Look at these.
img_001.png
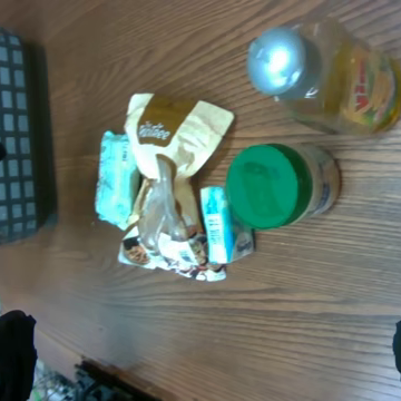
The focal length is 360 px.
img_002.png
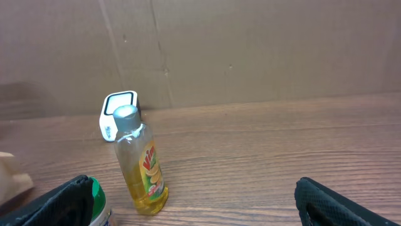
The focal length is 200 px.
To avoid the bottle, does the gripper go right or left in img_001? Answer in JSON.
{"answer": "left"}
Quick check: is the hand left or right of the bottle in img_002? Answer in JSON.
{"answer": "right"}
